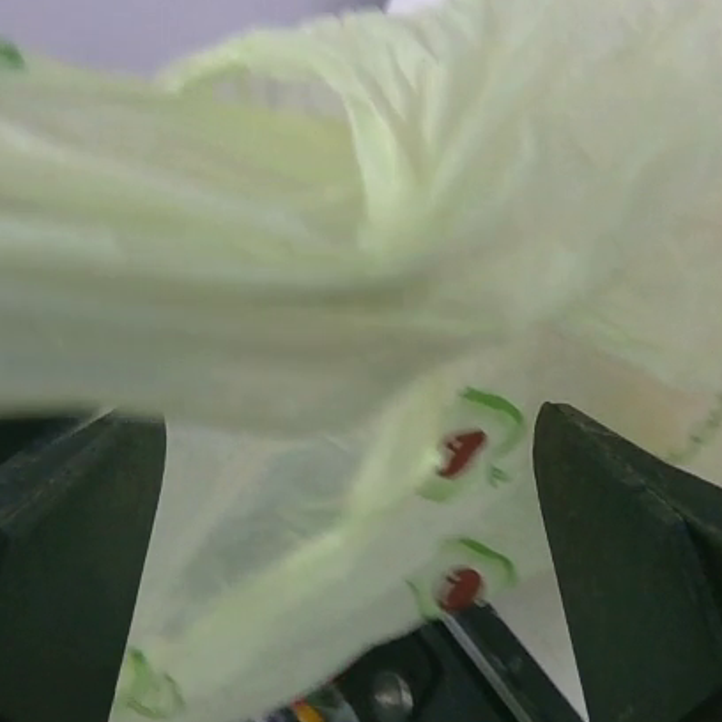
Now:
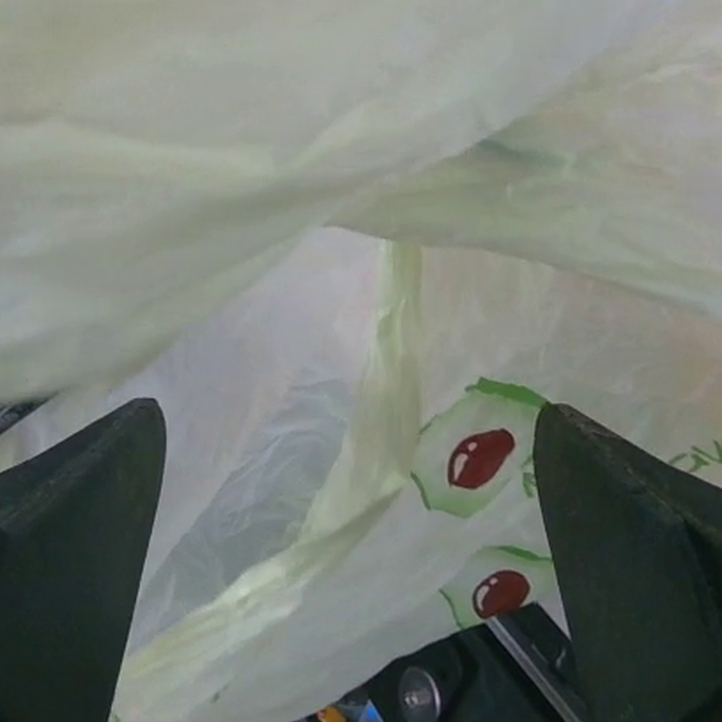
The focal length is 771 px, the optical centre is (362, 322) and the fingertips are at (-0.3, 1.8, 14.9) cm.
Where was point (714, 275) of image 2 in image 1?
[653, 343]
